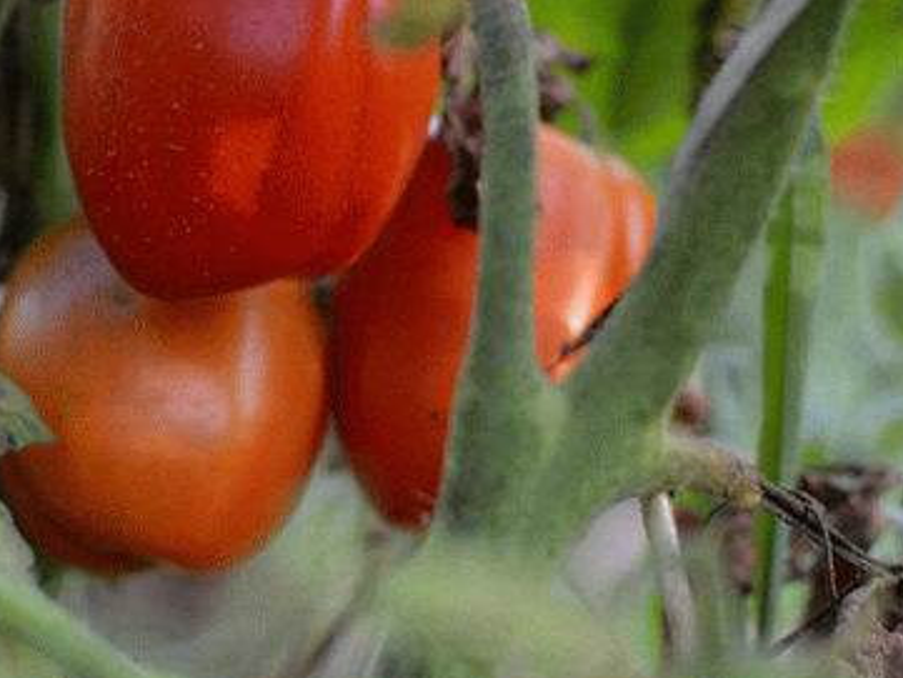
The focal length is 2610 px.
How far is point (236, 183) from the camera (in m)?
0.415
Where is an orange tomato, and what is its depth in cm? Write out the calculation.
Position in the image: (436, 308)
Opposite edges: (341, 439), (611, 158)
Size in pixels = √((611 − 341)² + (439 − 158)²) = 390 px
Actual size ≈ 7.0 cm
Depth = focal length × actual size / size in pixels = 2610 × 7.0 / 390 = 46.8 cm
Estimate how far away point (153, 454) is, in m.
0.447
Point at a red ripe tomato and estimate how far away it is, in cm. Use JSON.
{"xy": [238, 81], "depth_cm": 41.2}
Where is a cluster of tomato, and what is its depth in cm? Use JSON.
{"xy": [251, 216], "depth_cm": 41.9}
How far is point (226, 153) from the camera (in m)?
0.413
